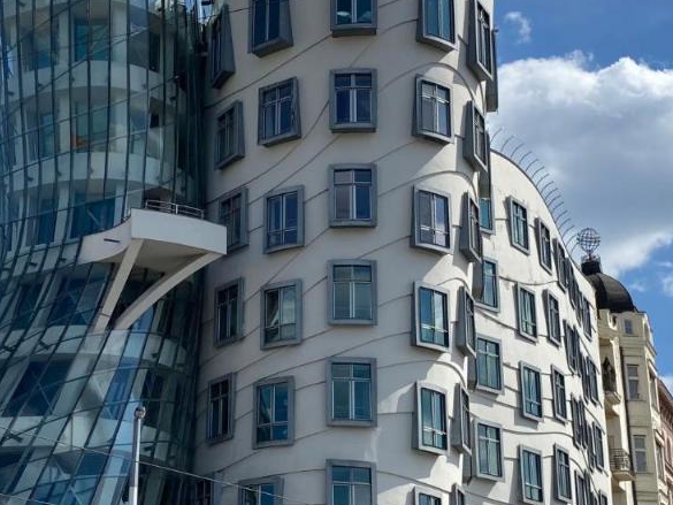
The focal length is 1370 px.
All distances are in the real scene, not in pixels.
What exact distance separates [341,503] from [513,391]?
1422 centimetres

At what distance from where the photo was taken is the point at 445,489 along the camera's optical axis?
4272 centimetres

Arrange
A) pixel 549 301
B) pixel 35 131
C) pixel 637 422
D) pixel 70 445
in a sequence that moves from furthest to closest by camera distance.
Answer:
pixel 637 422 → pixel 549 301 → pixel 35 131 → pixel 70 445

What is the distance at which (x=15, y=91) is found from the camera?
4945 cm

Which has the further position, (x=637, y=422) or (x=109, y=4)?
(x=637, y=422)

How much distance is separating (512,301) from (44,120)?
776 inches

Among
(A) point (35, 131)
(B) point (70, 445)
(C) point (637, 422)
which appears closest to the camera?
(B) point (70, 445)

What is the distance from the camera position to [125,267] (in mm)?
43572

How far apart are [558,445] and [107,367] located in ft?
67.9

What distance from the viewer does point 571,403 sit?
5909 centimetres

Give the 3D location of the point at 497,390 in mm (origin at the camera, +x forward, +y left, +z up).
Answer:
(51942, -6007, -5155)

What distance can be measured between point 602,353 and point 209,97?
34.0 meters

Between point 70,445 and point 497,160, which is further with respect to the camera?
point 497,160

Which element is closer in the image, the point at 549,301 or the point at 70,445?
the point at 70,445

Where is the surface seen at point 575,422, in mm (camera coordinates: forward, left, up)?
(59473, -10185, -7251)

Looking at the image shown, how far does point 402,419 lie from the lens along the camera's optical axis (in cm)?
4210

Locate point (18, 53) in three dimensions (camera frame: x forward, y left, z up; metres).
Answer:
(49.36, 11.58, 7.26)

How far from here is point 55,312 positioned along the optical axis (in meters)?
44.3

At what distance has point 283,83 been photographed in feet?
151

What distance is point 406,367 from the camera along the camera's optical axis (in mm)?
42659

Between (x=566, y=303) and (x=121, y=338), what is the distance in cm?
2484

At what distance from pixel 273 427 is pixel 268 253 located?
5.78 m

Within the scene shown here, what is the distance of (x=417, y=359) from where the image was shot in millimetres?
42858
